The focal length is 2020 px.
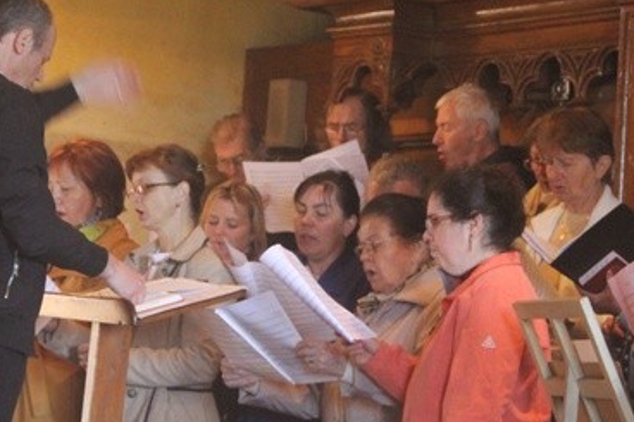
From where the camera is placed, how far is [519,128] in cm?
811

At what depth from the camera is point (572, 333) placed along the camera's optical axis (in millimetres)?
5402

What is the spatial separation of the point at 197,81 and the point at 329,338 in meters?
4.49

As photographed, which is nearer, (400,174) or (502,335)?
(502,335)

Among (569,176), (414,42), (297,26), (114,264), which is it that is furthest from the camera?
(297,26)

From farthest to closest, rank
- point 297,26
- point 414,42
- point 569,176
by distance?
point 297,26 > point 414,42 > point 569,176

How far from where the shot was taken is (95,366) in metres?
4.97

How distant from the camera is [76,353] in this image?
6029mm

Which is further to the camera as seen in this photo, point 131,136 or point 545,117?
point 131,136

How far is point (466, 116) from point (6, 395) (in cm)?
272

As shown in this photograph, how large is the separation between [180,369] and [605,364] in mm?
1760

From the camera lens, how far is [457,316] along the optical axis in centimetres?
491

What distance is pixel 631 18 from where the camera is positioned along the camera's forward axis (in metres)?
7.18

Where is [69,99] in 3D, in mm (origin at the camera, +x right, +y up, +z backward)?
(-685, 311, -5640)

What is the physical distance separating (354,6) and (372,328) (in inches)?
120

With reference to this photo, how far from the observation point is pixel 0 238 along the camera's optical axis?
4842 millimetres

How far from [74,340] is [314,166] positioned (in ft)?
4.57

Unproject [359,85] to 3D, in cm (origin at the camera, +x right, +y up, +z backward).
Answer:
(18, 53, -844)

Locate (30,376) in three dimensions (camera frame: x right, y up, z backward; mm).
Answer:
(-856, -494, -6066)

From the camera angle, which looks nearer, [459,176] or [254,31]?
[459,176]

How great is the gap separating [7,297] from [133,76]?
3.22 ft

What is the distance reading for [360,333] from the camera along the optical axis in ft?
16.8

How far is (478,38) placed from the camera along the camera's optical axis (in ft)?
26.8
